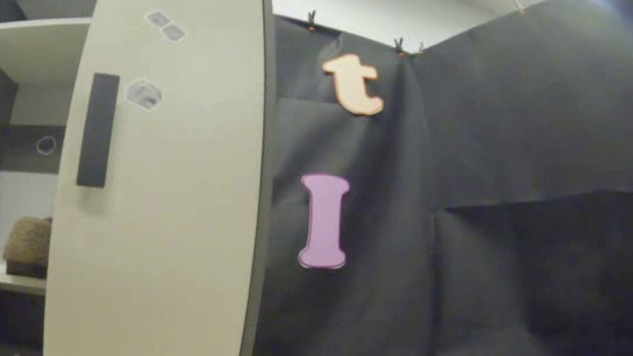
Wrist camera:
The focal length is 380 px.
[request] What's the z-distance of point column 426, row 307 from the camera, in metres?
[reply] 1.164 m
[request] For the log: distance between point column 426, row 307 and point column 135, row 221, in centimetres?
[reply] 106.5 cm
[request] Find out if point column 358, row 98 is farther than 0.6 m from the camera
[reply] yes
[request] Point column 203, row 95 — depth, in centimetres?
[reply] 46.2 cm
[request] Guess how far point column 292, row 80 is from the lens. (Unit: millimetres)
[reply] 1229 mm
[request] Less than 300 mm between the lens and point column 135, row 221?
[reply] no
